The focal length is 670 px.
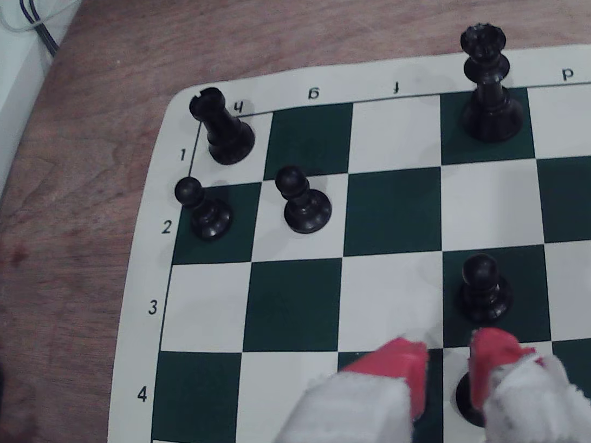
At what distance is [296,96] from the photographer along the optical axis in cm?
29.8

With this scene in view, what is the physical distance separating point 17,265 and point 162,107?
0.111 metres

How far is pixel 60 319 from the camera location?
0.921 ft

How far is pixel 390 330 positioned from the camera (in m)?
0.231

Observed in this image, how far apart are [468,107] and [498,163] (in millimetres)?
26

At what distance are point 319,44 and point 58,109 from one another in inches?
6.23

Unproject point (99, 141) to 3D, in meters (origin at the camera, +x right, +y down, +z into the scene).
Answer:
(-0.103, -0.041, 0.327)

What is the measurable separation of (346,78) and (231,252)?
0.094m

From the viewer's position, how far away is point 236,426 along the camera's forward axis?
0.757 ft

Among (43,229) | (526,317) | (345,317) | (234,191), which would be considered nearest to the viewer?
(526,317)

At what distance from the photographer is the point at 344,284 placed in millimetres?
246

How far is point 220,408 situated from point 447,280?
9.6 cm

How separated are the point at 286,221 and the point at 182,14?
0.165 metres

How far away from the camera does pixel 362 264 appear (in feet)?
0.811

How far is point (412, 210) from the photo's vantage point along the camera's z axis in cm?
25.2

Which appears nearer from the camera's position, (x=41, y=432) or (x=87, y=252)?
(x=41, y=432)

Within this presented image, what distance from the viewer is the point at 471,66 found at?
231 mm

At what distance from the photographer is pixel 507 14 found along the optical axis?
0.942ft

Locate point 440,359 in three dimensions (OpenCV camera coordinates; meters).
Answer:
(0.048, 0.047, 0.220)

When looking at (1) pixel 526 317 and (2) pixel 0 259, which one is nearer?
(1) pixel 526 317

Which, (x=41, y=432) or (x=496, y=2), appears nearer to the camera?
(x=41, y=432)

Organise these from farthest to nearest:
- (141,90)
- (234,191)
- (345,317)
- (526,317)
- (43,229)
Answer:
(141,90)
(43,229)
(234,191)
(345,317)
(526,317)

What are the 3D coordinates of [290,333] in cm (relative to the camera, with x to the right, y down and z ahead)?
(-0.2, 4.1, 24.2)
